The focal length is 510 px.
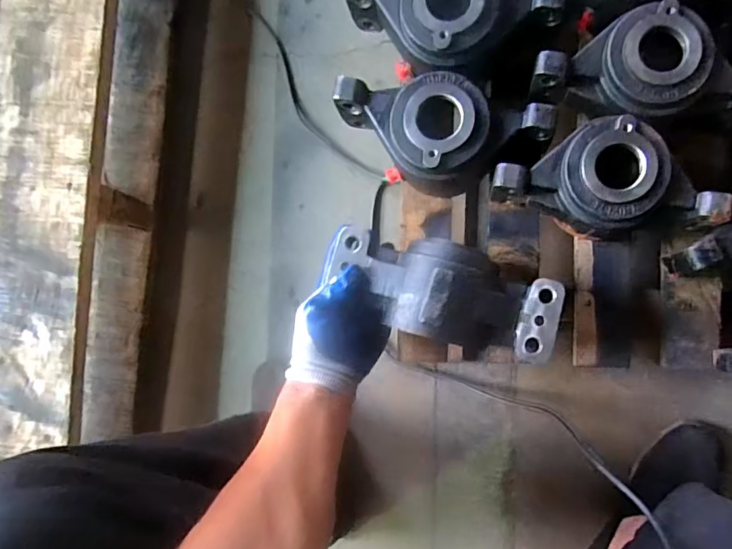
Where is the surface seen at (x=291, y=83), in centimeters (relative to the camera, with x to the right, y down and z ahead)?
(-10.2, -27.3, 77.1)

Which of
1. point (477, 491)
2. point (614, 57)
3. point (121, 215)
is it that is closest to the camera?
point (614, 57)

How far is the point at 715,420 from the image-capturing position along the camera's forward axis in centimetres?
59.3

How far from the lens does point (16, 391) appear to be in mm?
680

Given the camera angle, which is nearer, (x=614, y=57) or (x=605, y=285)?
(x=614, y=57)

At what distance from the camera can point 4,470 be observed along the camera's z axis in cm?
30.6

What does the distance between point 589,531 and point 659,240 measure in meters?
0.39

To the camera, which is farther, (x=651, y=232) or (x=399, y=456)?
(x=399, y=456)

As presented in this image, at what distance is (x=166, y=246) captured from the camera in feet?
2.55

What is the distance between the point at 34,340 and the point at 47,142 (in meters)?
0.24

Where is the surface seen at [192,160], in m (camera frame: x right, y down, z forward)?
(-0.246, -0.163, 0.792)

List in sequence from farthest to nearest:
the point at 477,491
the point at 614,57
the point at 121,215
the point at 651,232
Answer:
the point at 121,215, the point at 477,491, the point at 651,232, the point at 614,57

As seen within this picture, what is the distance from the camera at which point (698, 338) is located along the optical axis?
1.708 feet

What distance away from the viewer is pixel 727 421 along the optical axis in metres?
0.58

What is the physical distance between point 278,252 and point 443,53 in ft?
1.17

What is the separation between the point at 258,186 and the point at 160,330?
0.25 m

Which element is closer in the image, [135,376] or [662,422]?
[662,422]

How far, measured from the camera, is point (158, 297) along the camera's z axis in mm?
776

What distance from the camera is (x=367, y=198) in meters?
0.73

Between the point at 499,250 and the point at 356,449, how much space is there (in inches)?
13.10

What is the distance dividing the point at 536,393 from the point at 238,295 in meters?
0.44

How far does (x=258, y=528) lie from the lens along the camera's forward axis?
34.2cm

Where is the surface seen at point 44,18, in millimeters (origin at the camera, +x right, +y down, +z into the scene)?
(-386, -310, 701)
